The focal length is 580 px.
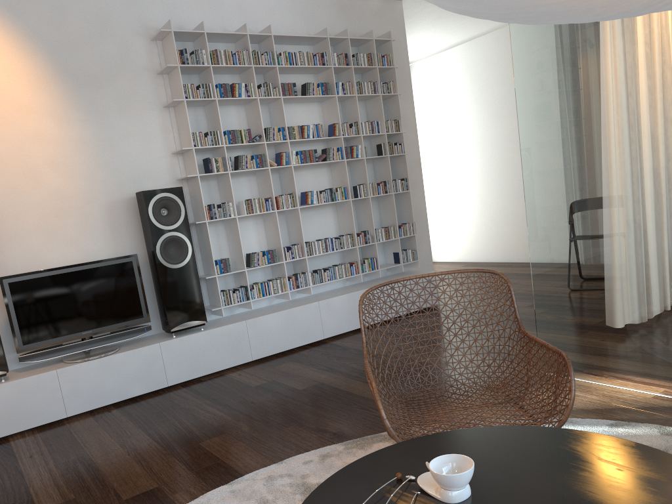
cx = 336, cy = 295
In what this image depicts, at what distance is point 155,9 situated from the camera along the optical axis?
408 centimetres

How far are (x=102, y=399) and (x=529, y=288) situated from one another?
3879 mm

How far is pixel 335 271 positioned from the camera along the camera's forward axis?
4836 millimetres

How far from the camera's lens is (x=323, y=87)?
4665 millimetres

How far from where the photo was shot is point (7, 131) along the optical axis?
142 inches

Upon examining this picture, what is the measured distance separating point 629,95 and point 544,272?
3.07 feet

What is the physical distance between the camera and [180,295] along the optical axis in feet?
13.0

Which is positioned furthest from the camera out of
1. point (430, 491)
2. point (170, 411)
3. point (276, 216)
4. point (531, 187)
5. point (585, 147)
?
point (276, 216)

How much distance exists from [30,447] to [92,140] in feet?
6.56

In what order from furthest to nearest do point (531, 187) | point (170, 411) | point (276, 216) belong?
point (276, 216), point (170, 411), point (531, 187)

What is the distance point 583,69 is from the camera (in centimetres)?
264

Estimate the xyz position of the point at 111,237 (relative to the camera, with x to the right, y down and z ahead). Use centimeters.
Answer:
(-155, -40, 400)

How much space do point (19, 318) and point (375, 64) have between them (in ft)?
11.1

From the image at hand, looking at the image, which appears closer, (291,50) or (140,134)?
(140,134)

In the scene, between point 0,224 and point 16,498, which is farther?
point 0,224

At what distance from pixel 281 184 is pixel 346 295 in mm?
1046

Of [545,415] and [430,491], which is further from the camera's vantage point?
[545,415]

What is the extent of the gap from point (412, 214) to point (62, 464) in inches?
138

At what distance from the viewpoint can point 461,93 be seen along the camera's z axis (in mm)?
7392

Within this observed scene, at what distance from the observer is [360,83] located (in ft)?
16.0

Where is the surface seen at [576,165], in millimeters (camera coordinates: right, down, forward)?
(1149, -621, 2772)

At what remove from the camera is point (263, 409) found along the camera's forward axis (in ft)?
10.7

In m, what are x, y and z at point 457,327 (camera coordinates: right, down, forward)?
(0.93, 0.24, 4.47)
